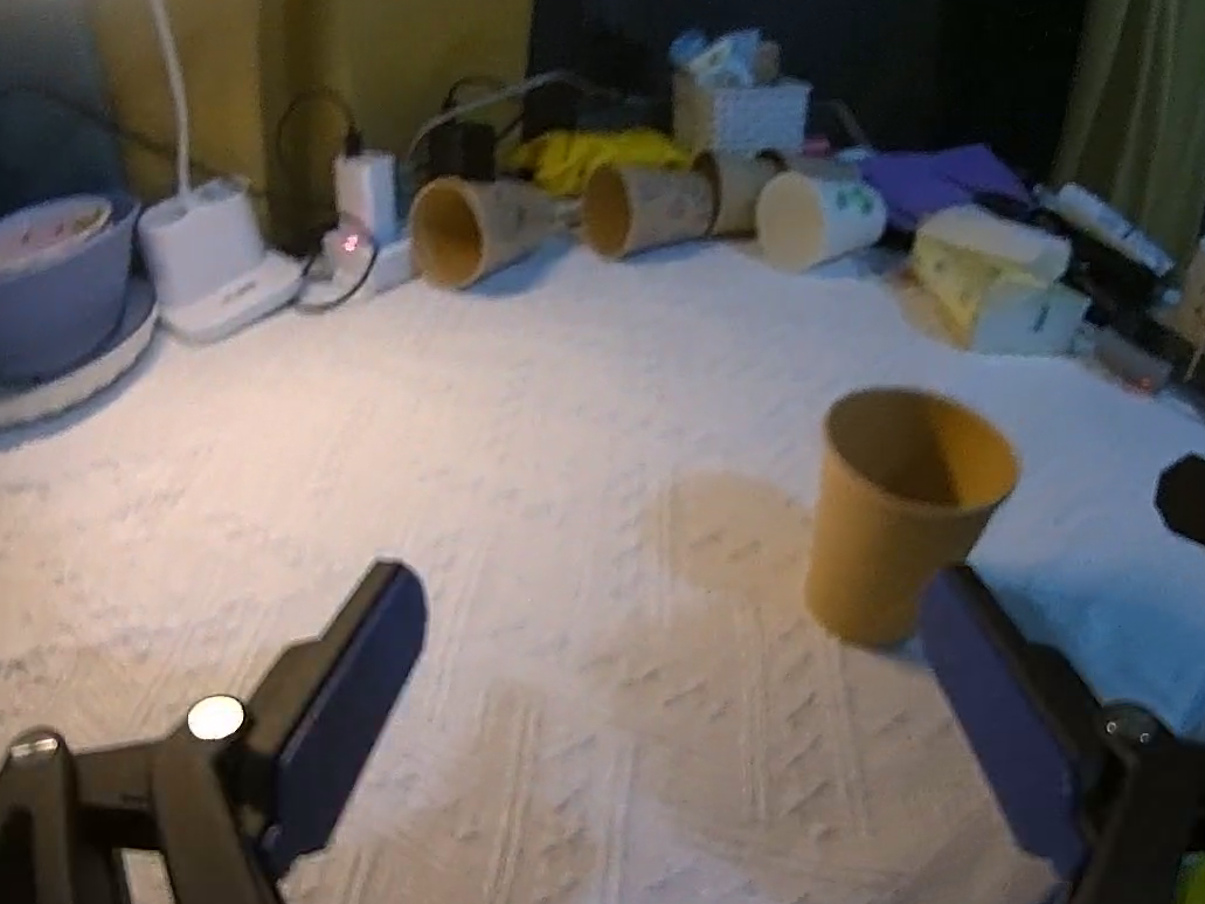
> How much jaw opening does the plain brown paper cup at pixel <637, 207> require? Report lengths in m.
Close to 0.061 metres.
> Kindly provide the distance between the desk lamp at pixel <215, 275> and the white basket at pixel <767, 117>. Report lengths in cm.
Close to 45.9 centimetres.
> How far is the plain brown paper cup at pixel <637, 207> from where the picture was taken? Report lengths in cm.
About 49.3 centimetres from the camera.
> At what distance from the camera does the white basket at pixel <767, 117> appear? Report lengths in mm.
Roughly 588 millimetres.
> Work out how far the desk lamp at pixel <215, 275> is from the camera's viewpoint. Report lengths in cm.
Around 41.8 centimetres.
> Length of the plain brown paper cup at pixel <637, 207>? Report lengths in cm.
About 9.8 centimetres.
